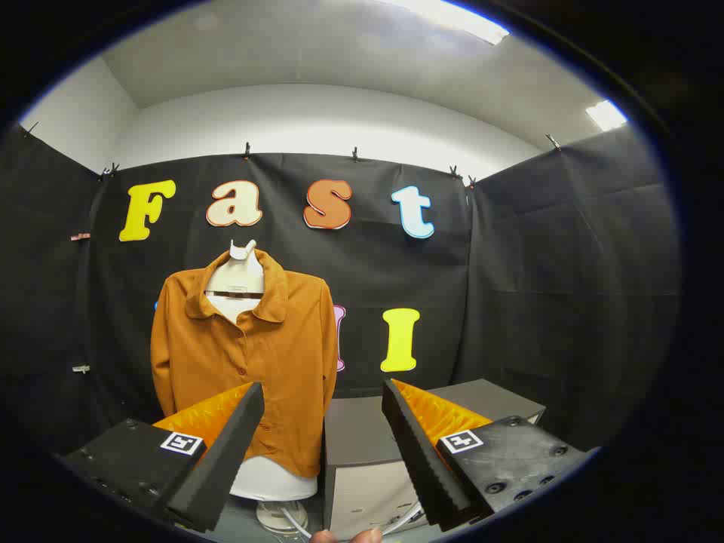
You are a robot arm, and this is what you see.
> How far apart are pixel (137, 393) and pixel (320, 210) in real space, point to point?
Pixel (137, 393) and pixel (320, 210) are 1234 mm apart.
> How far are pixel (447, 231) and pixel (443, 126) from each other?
The distance from pixel (447, 231) to pixel (443, 126) is 903 mm.
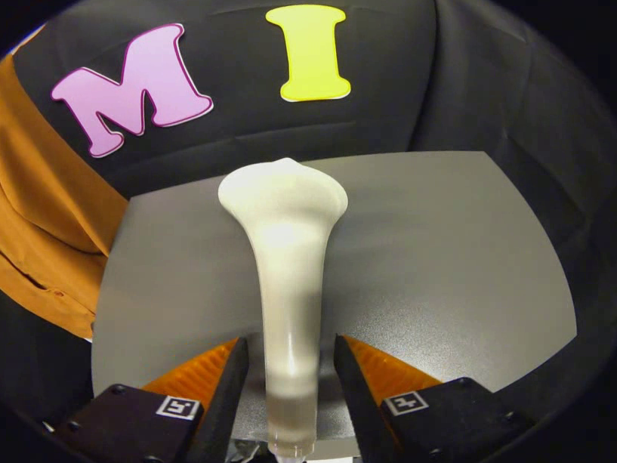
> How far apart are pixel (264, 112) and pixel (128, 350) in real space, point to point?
Pixel (264, 112) and pixel (128, 350) are 587 mm apart.
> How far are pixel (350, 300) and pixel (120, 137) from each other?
The distance from pixel (350, 300) to pixel (120, 137) is 691 mm.
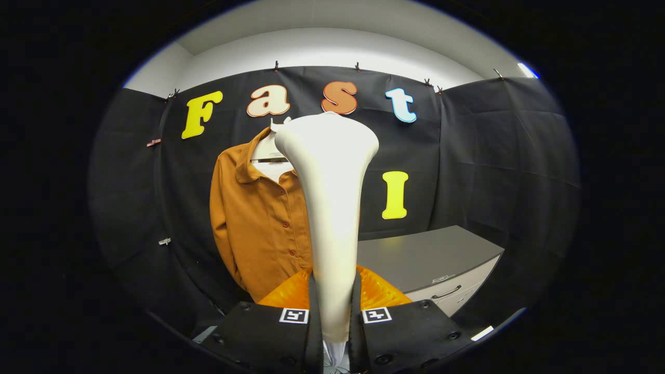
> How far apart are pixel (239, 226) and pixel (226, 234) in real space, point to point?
Pixel (239, 226) and pixel (226, 234) are 58 mm apart.
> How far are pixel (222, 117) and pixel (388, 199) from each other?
The distance from pixel (222, 117) to pixel (388, 199) is 1095 mm.
